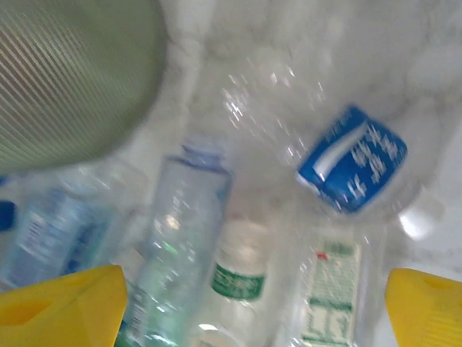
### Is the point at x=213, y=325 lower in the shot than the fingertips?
Yes.

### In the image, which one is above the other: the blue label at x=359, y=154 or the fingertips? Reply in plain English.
The blue label at x=359, y=154 appears above the fingertips in the image.

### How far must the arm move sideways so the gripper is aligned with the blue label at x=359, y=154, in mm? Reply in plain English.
Compared with the fingertips, the blue label at x=359, y=154 sits off to the side by 59 millimeters to the right.

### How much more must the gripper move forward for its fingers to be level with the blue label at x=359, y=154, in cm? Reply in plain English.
To be level with the blue label at x=359, y=154, the gripper must still advance 9.7 centimeters.

